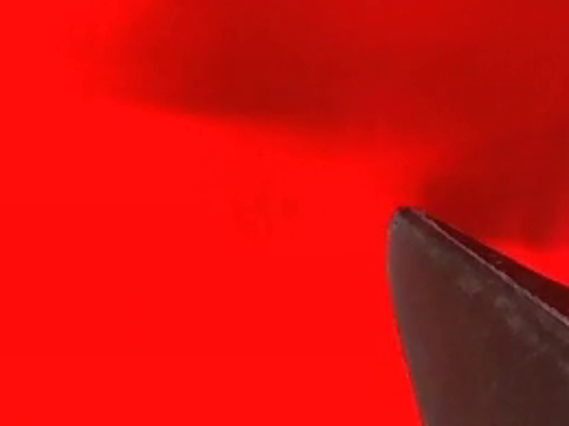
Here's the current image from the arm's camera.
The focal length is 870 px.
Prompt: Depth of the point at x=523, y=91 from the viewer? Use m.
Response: approx. 0.146 meters

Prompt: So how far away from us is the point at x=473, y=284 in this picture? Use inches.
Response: approx. 4.7 inches

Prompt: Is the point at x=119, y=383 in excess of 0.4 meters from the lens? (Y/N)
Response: N

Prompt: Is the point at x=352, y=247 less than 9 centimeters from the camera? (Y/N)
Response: N

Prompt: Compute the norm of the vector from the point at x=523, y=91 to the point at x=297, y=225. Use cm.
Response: approx. 5.1 centimeters

